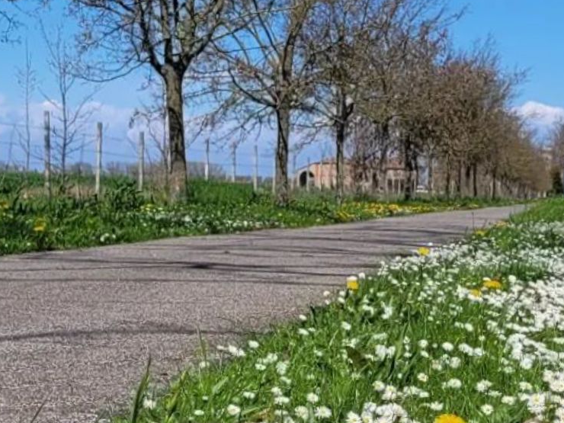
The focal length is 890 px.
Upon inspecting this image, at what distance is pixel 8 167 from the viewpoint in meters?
19.0

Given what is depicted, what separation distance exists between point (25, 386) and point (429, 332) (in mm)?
2018

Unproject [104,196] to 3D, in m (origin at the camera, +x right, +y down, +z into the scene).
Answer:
(-3.22, -0.31, 16.37)

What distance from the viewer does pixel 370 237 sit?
13.4 metres

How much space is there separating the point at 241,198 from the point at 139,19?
852 cm

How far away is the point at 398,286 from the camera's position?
6.02 meters

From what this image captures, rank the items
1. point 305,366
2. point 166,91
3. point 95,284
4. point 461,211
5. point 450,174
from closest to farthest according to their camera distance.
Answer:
point 305,366 < point 95,284 < point 166,91 < point 461,211 < point 450,174

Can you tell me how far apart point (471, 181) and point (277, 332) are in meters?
54.2

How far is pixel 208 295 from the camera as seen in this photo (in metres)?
6.17

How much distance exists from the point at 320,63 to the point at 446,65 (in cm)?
1696

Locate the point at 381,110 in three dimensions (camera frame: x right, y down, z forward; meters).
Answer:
(3.44, -3.49, 30.17)

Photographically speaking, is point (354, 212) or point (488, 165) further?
point (488, 165)

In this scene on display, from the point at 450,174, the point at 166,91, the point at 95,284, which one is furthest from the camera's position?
the point at 450,174

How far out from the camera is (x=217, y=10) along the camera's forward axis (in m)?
18.4

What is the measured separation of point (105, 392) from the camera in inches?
140

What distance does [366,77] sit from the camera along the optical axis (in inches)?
1103

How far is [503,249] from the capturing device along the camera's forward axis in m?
9.32

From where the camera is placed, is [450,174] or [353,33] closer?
[353,33]

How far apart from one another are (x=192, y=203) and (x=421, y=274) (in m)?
12.4

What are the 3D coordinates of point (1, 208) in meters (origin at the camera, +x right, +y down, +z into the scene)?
(-3.82, -0.07, 12.35)

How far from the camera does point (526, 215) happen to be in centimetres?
2183

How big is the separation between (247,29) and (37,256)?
45.4 ft

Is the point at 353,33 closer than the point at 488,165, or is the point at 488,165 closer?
the point at 353,33
